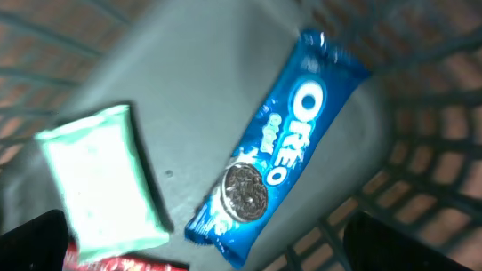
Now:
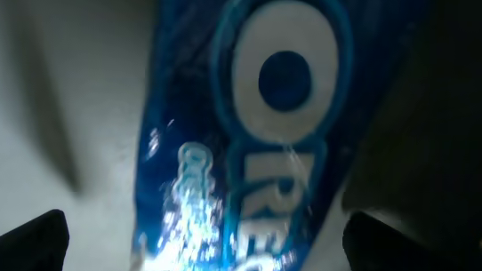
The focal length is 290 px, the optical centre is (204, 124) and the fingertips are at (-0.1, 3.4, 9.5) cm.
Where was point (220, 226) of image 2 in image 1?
[273, 147]
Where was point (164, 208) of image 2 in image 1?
[257, 136]
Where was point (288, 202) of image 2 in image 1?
[299, 143]
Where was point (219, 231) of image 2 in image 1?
[272, 149]
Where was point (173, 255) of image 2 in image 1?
[251, 157]
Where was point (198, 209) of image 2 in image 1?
[269, 138]
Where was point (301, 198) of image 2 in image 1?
[303, 143]
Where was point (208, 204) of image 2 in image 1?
[273, 137]
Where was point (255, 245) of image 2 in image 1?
[282, 161]
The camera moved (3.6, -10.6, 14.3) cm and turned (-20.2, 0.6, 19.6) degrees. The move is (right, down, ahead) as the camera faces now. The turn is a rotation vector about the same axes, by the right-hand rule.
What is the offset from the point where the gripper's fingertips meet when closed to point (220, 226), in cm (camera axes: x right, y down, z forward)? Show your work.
Match in image 1: (273, 147)
Lens distortion: small
Corrected for the turn = (273, 147) rotated by (20.2, -0.6, -19.6) degrees = (259, 19)
Disparity in y = 19 - 226 = -207 px
Pixels from centre = 19 - 124 = -105 px
Depth = (focal length × move down - pixels from centre × move ahead) / disparity = (290 × (-10.6) - (-105) × 14.3) / (-207) = (-3074 - (-1501.5)) / (-207) = -1572.5 / (-207) = 7.6 cm
Right of the camera = (x - centre x) × depth / focal length = (220 - 204) × 7.6 / 290 = 0.4 cm
Down from the camera = (y - centre y) × depth / focal length = (226 - 124) × 7.6 / 290 = 2.7 cm
From the fingertips = (right, down, depth) - fingertips = (0.4, 2.7, 7.6) - (-0.1, 3.4, 9.5) = (0.5, -0.7, -1.9) cm
Would the fingertips close on that exact spot? maybe
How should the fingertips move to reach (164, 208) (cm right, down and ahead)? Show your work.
Match in image 1: (257, 136)
Lens distortion: small
Corrected for the turn = (257, 136) rotated by (20.2, -0.6, -19.6) degrees = (240, 13)
Disparity in y = 13 - 208 = -195 px
Pixels from centre = 13 - 124 = -111 px
Depth = (focal length × move down - pixels from centre × move ahead) / disparity = (290 × (-10.6) - (-111) × 14.3) / (-195) = (-3074 - (-1587.3)) / (-195) = -1486.7 / (-195) = 7.6 cm
Right of the camera = (x - centre x) × depth / focal length = (164 - 204) × 7.6 / 290 = -1.0 cm
Down from the camera = (y - centre y) × depth / focal length = (208 - 124) × 7.6 / 290 = 2.2 cm
From the fingertips = (right, down, depth) - fingertips = (-1.0, 2.2, 7.6) - (-0.1, 3.4, 9.5) = (-0.9, -1.2, -1.9) cm
Would the fingertips close on that exact spot? no
